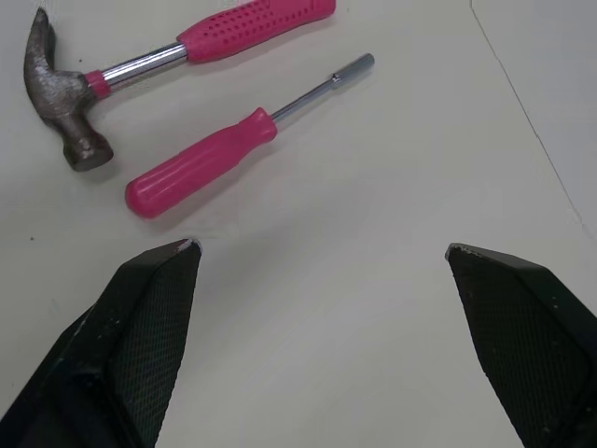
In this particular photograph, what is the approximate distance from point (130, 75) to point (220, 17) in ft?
0.192

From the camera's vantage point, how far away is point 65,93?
0.527 ft

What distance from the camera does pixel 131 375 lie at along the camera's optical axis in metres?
0.060

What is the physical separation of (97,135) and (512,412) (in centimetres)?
18.5

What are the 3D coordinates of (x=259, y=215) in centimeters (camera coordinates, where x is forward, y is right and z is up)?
(19.8, -2.2, 0.7)

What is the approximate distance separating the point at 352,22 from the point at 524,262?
208 millimetres

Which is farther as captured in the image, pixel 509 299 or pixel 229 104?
pixel 229 104

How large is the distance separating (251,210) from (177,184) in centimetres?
4.1

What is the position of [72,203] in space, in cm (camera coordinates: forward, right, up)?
(16.8, -10.5, 1.2)

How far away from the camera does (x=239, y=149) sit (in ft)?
0.622

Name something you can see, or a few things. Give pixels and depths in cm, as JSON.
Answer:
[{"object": "nut driver", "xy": [232, 140], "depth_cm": 18.8}]

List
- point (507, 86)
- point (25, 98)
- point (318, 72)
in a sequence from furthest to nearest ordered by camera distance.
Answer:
point (507, 86) → point (318, 72) → point (25, 98)

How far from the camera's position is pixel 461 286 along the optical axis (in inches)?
3.75

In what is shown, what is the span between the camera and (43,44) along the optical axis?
15.8cm

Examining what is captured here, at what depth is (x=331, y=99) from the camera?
21.9 cm

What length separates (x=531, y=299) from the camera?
67 millimetres

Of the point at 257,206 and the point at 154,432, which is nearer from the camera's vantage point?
the point at 154,432

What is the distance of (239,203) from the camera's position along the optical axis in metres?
0.194
